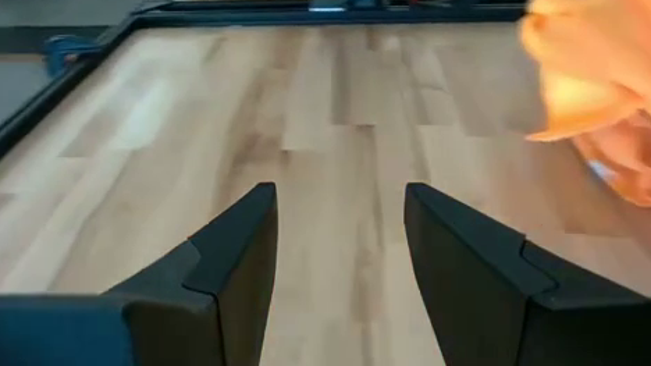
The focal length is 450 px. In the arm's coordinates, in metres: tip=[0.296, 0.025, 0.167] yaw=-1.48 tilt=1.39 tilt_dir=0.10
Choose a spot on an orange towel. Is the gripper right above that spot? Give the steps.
Orange towel: pixel (633, 41)
Spot straight below the gripper: below the picture
Error right in the picture ≈ 0.211 m
Error up in the picture ≈ 0.203 m
Picture right, in the arm's axes = (cos(yaw), sin(yaw)) = (cos(-1.48), sin(-1.48)) = (0.091, -0.996)
Picture up, in the arm's axes = (-sin(yaw), cos(yaw)) = (0.996, 0.091)
Move = error right × picture right + error up × picture up = 0.211 × (0.091, -0.996) + 0.203 × (0.996, 0.091) = (0.221, -0.192) m
Target = tip + move = (0.296, 0.025) + (0.221, -0.192) = (0.517, -0.167) m
Distance to move = √(0.221² + (-0.192)²) = 0.293 m
Lined up (within 0.02 m)? 0.293 ≥ 0.02, so no
